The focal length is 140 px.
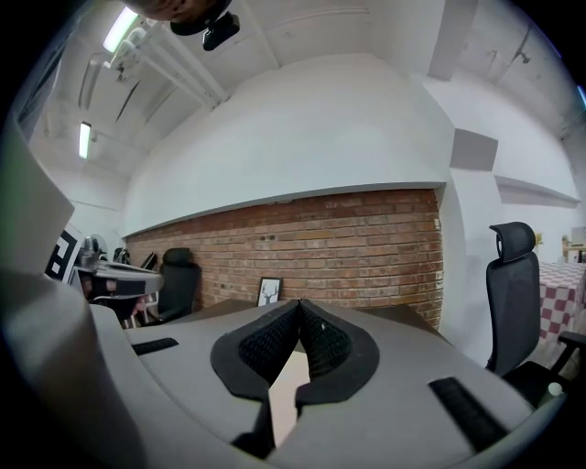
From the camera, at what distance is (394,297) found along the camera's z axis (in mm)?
645

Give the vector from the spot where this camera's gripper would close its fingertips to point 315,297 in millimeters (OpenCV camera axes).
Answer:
(100, 321, 662)

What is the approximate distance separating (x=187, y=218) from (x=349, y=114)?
4.966ft

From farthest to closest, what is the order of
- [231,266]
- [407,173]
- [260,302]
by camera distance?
[231,266] > [260,302] > [407,173]

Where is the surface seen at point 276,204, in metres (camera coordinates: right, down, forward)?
(-0.157, -0.194, 0.901)

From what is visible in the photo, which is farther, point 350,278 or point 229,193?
point 229,193

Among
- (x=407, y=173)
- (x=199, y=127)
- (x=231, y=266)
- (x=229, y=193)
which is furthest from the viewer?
(x=199, y=127)

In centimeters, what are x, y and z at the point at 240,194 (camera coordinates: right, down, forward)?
(-38.2, -25.2, 83.0)

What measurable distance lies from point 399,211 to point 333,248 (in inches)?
17.40

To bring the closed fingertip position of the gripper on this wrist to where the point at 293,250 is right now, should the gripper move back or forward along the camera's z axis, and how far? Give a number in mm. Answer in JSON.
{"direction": "forward", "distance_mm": 729}

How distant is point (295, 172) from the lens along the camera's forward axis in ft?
2.400

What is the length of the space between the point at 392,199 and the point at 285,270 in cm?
77.1

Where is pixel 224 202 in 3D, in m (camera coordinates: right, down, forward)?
(-0.512, -0.211, 0.864)

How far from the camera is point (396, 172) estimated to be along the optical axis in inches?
22.79

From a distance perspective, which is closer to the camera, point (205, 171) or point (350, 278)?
point (350, 278)

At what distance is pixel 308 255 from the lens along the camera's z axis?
0.808m

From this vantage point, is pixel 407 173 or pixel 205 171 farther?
pixel 205 171

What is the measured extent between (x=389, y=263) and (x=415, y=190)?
466mm

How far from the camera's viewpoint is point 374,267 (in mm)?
697

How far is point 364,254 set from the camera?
72.1cm

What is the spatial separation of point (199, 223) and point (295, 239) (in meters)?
0.949

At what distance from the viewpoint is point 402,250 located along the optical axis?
2.170 ft

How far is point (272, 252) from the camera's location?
34.38 inches

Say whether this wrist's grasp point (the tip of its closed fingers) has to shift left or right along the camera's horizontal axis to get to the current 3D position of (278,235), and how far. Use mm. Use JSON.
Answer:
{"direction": "left", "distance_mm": 126}

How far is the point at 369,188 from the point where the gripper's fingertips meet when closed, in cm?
72.3

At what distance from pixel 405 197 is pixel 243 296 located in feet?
4.060

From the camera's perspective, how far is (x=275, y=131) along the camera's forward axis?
0.808 m
